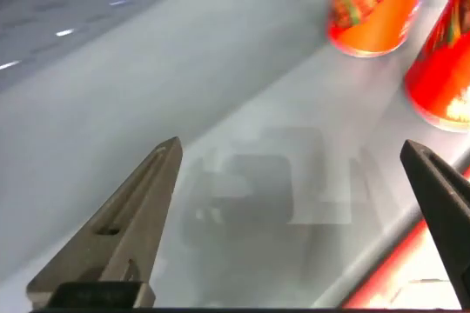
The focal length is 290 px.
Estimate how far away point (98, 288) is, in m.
0.06
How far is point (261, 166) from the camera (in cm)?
19.0
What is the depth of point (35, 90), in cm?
23.7
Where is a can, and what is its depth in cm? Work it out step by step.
Location: (370, 23)
Endpoints: (328, 28), (408, 28)
Size in pixels = 408 - 328 = 80 px
Physical size ≈ 6.0 cm
Depth = focal length * physical size / size in pixels = 290 * 6.0 / 80 = 21.8 cm
